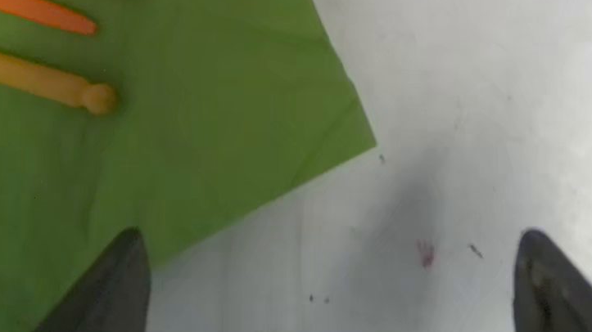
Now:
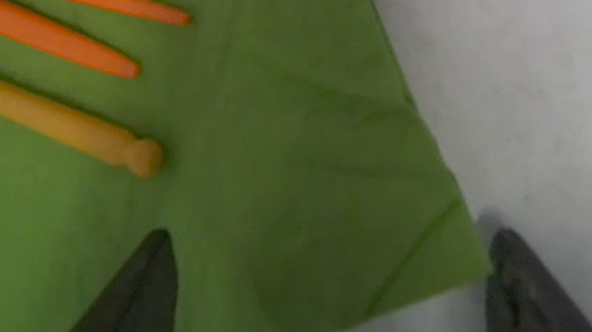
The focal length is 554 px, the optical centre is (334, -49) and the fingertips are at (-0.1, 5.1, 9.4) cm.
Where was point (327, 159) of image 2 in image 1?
[259, 85]
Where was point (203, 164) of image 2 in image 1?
[154, 99]
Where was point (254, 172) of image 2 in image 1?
[202, 100]
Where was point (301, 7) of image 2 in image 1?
out of view
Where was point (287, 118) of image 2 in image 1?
[228, 59]
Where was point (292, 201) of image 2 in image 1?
[236, 117]
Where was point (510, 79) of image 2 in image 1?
[392, 29]
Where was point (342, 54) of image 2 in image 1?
[275, 8]
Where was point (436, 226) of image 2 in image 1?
[340, 118]
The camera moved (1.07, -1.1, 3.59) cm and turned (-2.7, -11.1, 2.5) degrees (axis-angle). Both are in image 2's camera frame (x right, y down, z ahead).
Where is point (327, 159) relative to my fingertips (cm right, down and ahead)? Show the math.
In image 1: (259, 85)
Lens distortion: small
With the camera's turn undone = (259, 85) rotated by (2.7, 11.1, -2.5) degrees = (372, 58)
Parallax in y = 58 - 159 = -101 px
Pixels from centre = 58 - (-49) = 107 px
Depth = (focal length * move down - pixels from centre * move ahead) / parallax = (554 * (-1.1) - 107 * 3.59) / (-101) = (-609.4 - 384.13) / (-101) = -993.53 / (-101) = 9.8 cm
Right of the camera ~ -0.1 cm
Down from the camera ~ 3.5 cm
Offset = (right, down, depth) - fingertips = (-0.1, 3.5, 9.8) - (-0.1, 5.1, 9.4) = (0.0, -1.6, 0.4) cm
Is that point where the fingertips would close? maybe
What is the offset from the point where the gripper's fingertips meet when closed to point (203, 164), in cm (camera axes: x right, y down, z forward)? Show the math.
In image 1: (154, 99)
Lens distortion: small
With the camera's turn undone = (154, 99) rotated by (2.7, 11.1, -2.5) degrees = (274, 71)
Parallax in y = 71 - 164 = -93 px
Pixels from centre = 71 - (-49) = 120 px
Depth = (focal length * move down - pixels from centre * move ahead) / parallax = (554 * (-1.1) - 120 * 3.59) / (-93) = (-609.4 - 430.8) / (-93) = -1040.2 / (-93) = 11.2 cm
Right of the camera ~ -2.7 cm
Down from the camera ~ 4.0 cm
Offset = (right, down, depth) - fingertips = (-2.7, 4.0, 11.2) - (-0.1, 5.1, 9.4) = (-2.6, -1.1, 1.8) cm
Is that point where the fingertips would close? no
